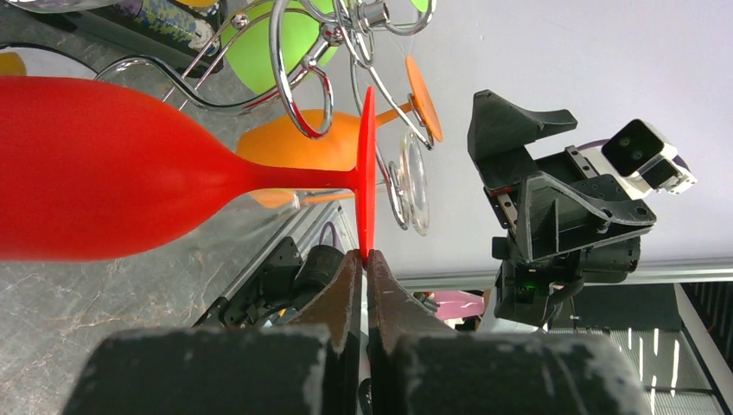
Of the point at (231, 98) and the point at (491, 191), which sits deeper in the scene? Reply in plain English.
Probably the point at (231, 98).
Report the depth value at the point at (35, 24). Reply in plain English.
About 344 mm from the camera.
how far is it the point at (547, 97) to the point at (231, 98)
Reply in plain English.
They're about 513 mm apart.
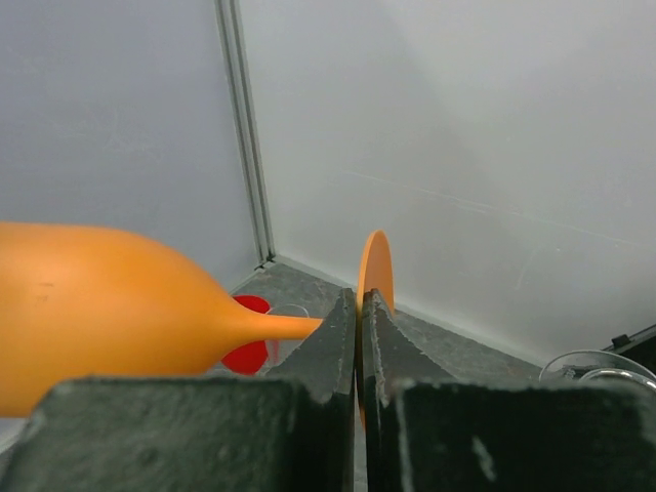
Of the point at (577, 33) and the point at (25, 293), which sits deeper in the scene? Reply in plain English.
Probably the point at (577, 33).
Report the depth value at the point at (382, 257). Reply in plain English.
About 165 mm from the camera.
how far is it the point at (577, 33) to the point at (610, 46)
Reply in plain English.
They're about 40 mm apart.
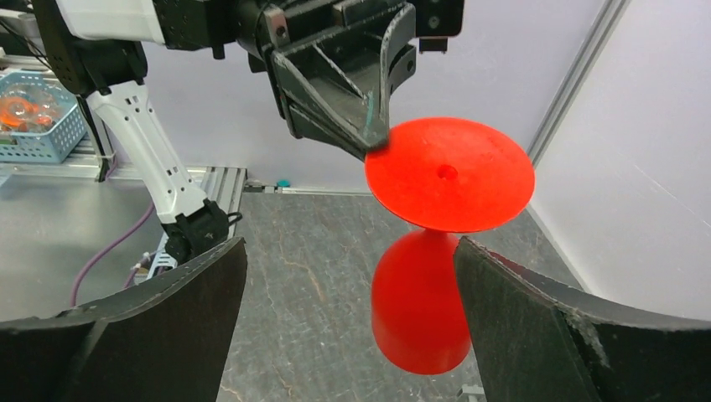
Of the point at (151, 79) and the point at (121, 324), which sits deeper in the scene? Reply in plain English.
Probably the point at (151, 79).
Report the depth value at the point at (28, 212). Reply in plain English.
About 686 mm from the camera.
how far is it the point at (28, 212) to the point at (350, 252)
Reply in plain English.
They're about 620 mm apart.
